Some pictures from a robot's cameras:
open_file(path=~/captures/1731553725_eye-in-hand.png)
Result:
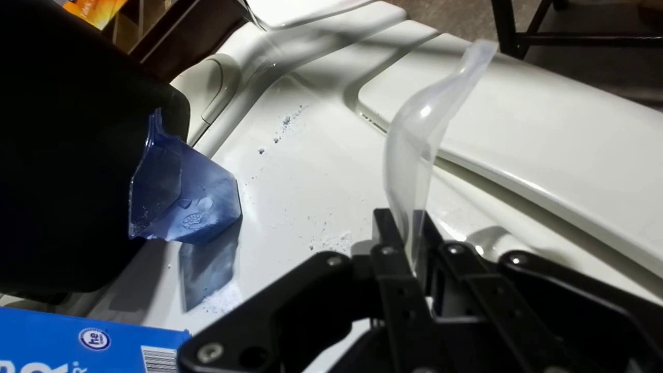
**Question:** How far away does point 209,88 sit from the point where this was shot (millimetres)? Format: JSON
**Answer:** {"estimate_mm": 442}

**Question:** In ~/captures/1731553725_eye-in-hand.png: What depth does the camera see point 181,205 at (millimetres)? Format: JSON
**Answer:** {"estimate_mm": 287}

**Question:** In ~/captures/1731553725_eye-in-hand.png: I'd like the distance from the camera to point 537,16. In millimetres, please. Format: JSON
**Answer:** {"estimate_mm": 1219}

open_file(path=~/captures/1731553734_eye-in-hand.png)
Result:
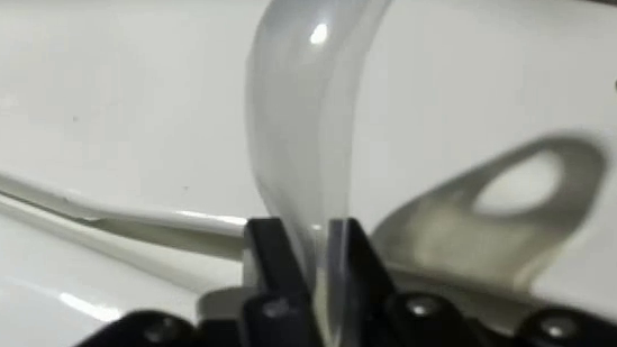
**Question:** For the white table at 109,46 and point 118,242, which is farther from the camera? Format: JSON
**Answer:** {"estimate": "white table at 109,46"}

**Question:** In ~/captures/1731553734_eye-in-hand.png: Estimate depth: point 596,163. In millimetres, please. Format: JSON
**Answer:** {"estimate_mm": 238}

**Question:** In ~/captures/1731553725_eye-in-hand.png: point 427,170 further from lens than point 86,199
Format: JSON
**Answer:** {"estimate": false}

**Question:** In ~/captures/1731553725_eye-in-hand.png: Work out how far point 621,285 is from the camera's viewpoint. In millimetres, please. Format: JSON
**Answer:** {"estimate_mm": 185}

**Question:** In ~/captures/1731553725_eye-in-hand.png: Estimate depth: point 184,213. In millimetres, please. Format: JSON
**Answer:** {"estimate_mm": 296}

